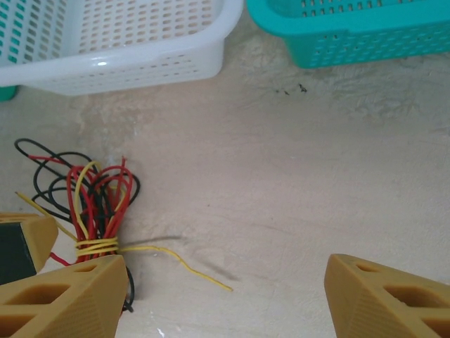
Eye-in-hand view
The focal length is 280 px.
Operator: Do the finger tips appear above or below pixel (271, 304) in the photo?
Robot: above
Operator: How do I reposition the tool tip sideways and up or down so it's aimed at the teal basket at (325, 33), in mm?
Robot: 63 to the right; 70 up
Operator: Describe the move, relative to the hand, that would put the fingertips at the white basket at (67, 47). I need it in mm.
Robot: 196 to the left; 52 up; 297 forward
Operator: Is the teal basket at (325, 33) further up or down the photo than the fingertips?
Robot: up
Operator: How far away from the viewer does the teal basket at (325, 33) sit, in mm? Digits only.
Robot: 174
